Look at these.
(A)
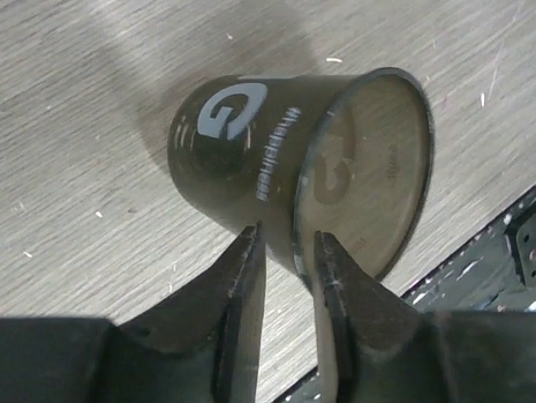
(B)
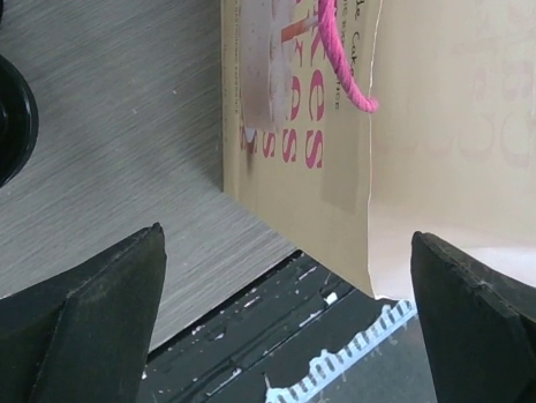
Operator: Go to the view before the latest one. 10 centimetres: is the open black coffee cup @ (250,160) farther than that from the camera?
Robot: Yes.
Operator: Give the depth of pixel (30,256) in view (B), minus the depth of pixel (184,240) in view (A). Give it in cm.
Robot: 12
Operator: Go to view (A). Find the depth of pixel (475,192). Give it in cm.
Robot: 35
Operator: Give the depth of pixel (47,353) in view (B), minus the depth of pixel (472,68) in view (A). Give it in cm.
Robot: -23
